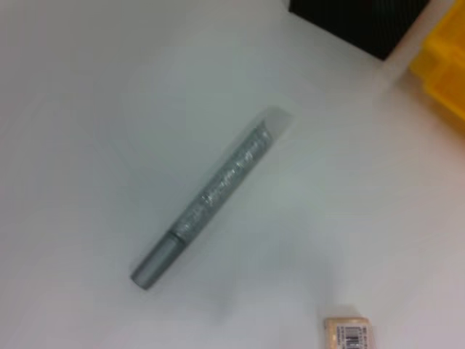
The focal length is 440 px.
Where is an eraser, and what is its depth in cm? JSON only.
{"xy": [349, 337], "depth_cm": 23.1}
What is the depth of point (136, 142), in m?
0.265
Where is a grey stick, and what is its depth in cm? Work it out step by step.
Position in the image: (211, 197)
Edge pixels: (137, 284), (281, 109)
Size in the image = sqrt((281 - 137)^2 + (284 - 109)^2) = 227 px
True size: about 13.2 cm
Depth = focal length * true size / size in the image = 440 * 13.2 / 227 = 25.6 cm
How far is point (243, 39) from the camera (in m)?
0.283
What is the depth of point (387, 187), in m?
0.261
